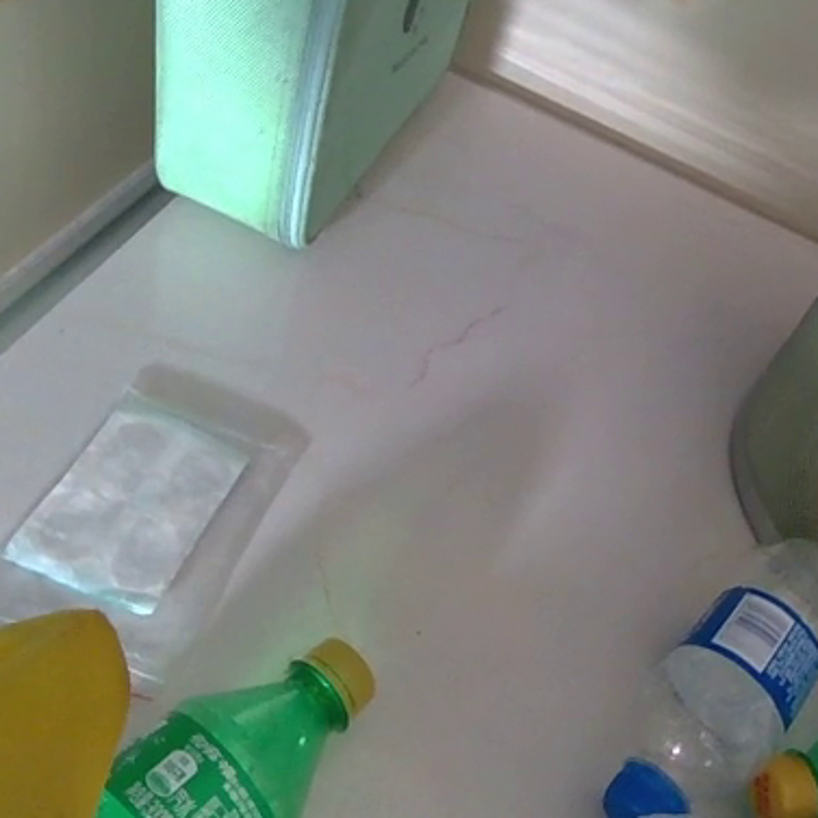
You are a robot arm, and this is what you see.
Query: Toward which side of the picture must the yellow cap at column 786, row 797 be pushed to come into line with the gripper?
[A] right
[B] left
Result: B
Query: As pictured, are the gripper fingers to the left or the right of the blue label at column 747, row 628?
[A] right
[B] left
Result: B
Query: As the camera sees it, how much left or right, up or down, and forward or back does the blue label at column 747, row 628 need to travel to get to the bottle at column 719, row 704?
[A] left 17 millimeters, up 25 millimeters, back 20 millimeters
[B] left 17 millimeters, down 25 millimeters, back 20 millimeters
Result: B
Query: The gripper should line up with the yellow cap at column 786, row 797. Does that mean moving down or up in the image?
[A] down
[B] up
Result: A
